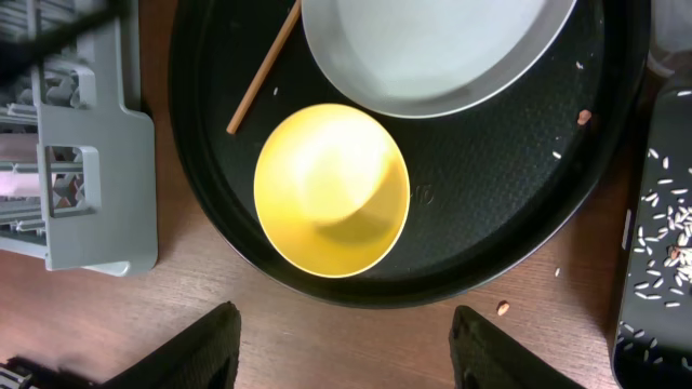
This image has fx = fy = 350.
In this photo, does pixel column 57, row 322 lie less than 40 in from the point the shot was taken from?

Yes.

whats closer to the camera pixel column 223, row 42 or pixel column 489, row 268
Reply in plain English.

I'd say pixel column 489, row 268.

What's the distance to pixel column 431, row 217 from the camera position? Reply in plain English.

Depth: 10.4 in.

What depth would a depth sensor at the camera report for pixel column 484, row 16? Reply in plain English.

9.3 in or so.

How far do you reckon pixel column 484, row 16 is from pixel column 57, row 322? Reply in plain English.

That's roughly 24.8 in.

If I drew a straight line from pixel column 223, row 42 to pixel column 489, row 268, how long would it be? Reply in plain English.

That's roughly 11.8 in.

